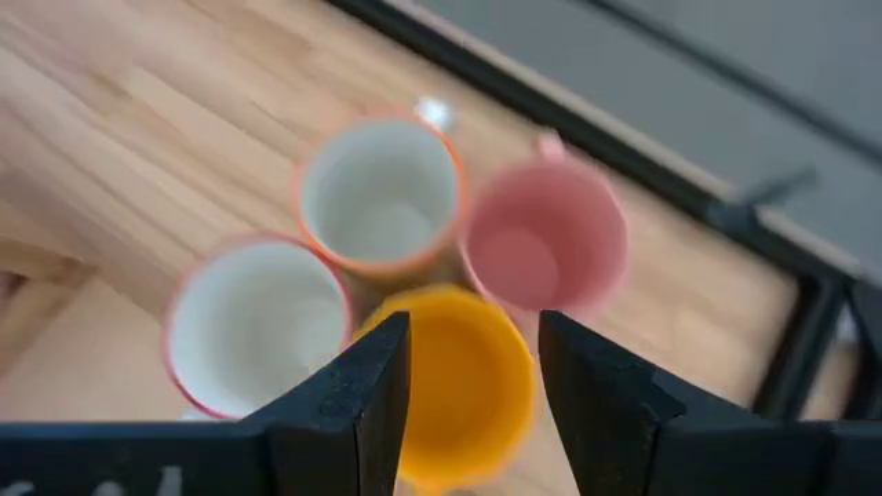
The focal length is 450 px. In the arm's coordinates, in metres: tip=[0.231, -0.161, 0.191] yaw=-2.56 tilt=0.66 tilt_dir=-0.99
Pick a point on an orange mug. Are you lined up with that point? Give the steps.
Orange mug: pixel (451, 379)
Going straight down, the gripper lands at: (457, 359)
Gap right in the picture ≈ -0.004 m
Gap up in the picture ≈ -0.009 m
Picture right, in the arm's axes = (cos(yaw), sin(yaw)) = (cos(-2.56), sin(-2.56)) = (-0.836, -0.549)
Picture up, in the arm's axes = (-sin(yaw), cos(yaw)) = (0.549, -0.836)
Move = gap right × picture right + gap up × picture up = -0.004 × (-0.836, -0.549) + (-0.009) × (0.549, -0.836) = (-0.002, 0.010) m
New position = tip + move = (0.231, -0.161) + (-0.002, 0.010) = (0.229, -0.151) m
Length of the move = √((-0.002)² + 0.010²) = 0.010 m
Lined up (within 0.02 m)? 0.010 < 0.02, so yes
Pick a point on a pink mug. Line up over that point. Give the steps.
Pink mug: pixel (542, 251)
Going straight down, the gripper lands at: (457, 359)
Gap right in the picture ≈ 0.063 m
Gap up in the picture ≈ 0.078 m
Picture right, in the arm's axes = (cos(yaw), sin(yaw)) = (cos(-2.56), sin(-2.56)) = (-0.836, -0.549)
Picture up, in the arm's axes = (-sin(yaw), cos(yaw)) = (0.549, -0.836)
Move = gap right × picture right + gap up × picture up = 0.063 × (-0.836, -0.549) + 0.078 × (0.549, -0.836) = (-0.010, -0.100) m
New position = tip + move = (0.231, -0.161) + (-0.010, -0.100) = (0.221, -0.261) m
Length of the move = √((-0.010)² + (-0.100)²) = 0.100 m
Already lined up (within 0.02 m)? 0.100 ≥ 0.02, so no
